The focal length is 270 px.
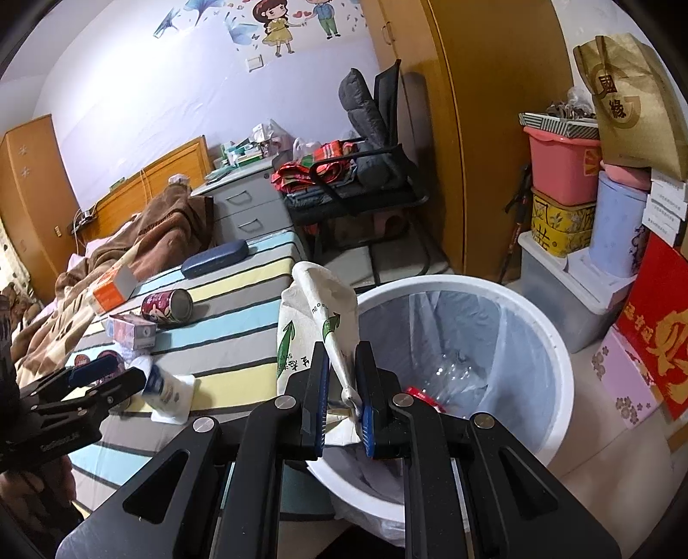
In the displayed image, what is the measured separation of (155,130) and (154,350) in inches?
63.65

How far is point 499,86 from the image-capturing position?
1.567 ft

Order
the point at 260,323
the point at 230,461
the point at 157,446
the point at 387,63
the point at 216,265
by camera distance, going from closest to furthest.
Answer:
1. the point at 230,461
2. the point at 157,446
3. the point at 260,323
4. the point at 216,265
5. the point at 387,63

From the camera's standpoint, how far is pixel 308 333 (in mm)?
130

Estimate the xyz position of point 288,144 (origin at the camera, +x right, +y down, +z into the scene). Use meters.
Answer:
(-0.259, -0.744, 1.253)

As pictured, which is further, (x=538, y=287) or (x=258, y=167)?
(x=258, y=167)

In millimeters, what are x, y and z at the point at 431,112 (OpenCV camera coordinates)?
(299, -549, 673)

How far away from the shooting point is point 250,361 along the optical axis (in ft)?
0.840

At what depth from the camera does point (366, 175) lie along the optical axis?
792 mm

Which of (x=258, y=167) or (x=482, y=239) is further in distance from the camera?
(x=258, y=167)

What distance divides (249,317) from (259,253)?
0.558 feet

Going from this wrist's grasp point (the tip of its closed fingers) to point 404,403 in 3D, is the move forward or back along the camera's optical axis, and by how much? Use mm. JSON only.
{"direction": "back", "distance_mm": 55}

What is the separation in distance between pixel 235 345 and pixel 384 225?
1.174 meters

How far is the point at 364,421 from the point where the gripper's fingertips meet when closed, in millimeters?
56

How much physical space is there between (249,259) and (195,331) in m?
0.168

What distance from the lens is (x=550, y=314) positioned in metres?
0.664

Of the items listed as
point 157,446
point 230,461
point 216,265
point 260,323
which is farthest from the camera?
point 216,265

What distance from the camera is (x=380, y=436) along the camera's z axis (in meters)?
0.065

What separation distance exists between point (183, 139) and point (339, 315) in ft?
5.551

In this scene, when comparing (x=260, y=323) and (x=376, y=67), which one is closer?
(x=260, y=323)

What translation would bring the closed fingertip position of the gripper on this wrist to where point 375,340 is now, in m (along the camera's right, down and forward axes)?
(0.041, 0.026, 0.161)

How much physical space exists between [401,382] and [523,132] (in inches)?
31.38

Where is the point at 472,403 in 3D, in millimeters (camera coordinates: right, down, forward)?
(175, 155, 287)

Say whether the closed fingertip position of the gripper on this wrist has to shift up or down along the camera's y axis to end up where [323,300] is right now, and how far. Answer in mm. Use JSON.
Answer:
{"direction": "up", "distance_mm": 30}

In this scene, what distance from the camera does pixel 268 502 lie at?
41 millimetres

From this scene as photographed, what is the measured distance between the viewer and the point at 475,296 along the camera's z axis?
0.252 m

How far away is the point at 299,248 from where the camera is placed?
47.5 centimetres
